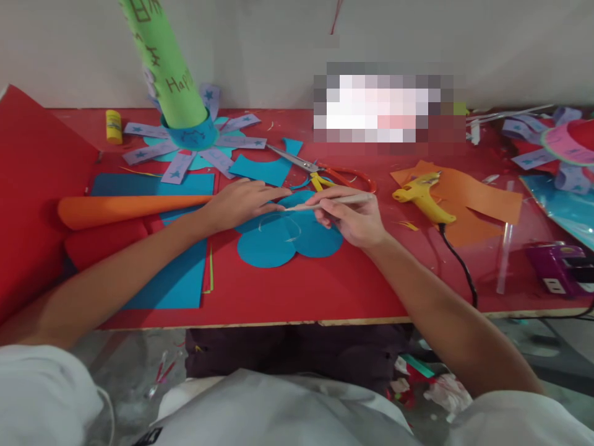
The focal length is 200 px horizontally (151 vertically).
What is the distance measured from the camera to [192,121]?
0.305m

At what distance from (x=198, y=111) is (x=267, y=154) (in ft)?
0.480

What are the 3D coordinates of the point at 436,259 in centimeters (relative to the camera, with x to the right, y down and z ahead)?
(22.5, 8.1, 36.7)

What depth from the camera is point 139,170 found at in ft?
1.067

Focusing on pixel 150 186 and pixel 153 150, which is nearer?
pixel 150 186

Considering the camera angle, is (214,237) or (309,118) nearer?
(214,237)

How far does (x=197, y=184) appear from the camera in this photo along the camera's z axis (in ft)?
1.102

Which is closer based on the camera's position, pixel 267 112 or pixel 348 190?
pixel 348 190

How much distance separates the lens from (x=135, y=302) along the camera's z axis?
0.239 m

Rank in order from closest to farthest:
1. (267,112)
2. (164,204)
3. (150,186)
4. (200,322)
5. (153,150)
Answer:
(200,322)
(164,204)
(150,186)
(153,150)
(267,112)

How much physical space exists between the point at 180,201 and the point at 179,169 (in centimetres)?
10.0

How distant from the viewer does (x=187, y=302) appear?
10.07 inches

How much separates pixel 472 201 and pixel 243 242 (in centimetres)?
43.4

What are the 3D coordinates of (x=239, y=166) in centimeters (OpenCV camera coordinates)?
(-11.0, -14.0, 36.0)

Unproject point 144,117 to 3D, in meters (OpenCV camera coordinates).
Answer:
(-0.338, -0.310, 0.389)

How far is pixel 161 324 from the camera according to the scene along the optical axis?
9.70 inches

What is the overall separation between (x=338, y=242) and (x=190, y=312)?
0.265 m

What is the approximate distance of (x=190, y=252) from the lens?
0.284 metres

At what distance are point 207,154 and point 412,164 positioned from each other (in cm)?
41.1

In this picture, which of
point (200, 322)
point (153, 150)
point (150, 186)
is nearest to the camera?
point (200, 322)

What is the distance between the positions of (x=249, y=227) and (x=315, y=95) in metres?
0.407

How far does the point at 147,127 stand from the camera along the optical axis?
1.201 feet

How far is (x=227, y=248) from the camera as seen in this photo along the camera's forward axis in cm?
30.2
